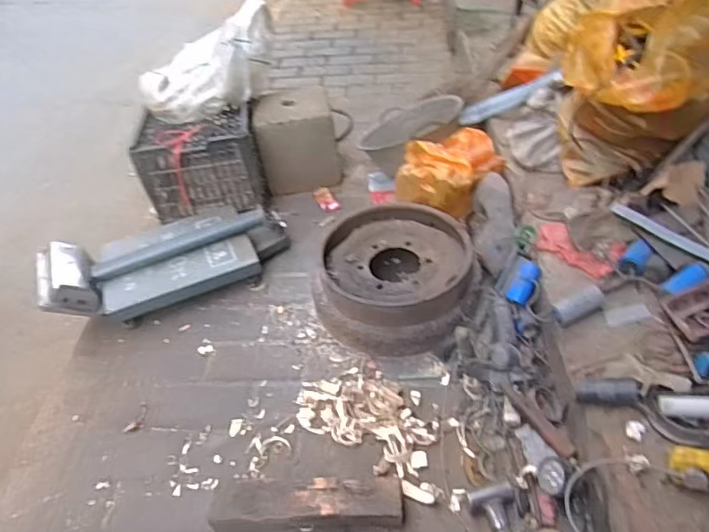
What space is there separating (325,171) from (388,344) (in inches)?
32.12

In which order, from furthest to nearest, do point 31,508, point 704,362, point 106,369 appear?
point 106,369 → point 31,508 → point 704,362

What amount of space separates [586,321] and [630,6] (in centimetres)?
70.9

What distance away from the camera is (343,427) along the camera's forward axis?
47.47 inches

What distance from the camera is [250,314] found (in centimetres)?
152.0

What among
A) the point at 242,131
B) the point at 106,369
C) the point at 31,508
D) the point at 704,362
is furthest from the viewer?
the point at 242,131

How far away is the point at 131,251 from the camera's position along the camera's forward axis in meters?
1.579

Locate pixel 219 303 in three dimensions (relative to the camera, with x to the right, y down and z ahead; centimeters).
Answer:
(-38.1, 10.7, 156.3)

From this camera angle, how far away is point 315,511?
3.350 ft

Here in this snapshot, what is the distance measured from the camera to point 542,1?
1.908 metres

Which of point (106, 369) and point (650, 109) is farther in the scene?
point (106, 369)

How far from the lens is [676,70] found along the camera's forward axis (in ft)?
3.839

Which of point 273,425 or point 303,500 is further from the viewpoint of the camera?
point 273,425

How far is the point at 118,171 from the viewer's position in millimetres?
2511

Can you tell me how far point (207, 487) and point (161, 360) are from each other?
1.322ft

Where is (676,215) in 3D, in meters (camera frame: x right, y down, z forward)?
(0.746, -0.116, 1.227)

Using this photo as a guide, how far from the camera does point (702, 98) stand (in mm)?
1223

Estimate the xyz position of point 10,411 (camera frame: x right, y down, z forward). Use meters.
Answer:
(-0.978, 0.416, 1.600)

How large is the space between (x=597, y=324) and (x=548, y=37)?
112.5cm

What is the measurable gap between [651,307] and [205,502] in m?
1.036

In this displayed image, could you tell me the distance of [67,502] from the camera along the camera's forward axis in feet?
3.856

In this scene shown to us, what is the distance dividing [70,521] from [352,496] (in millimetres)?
591

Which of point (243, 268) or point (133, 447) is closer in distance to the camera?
point (133, 447)
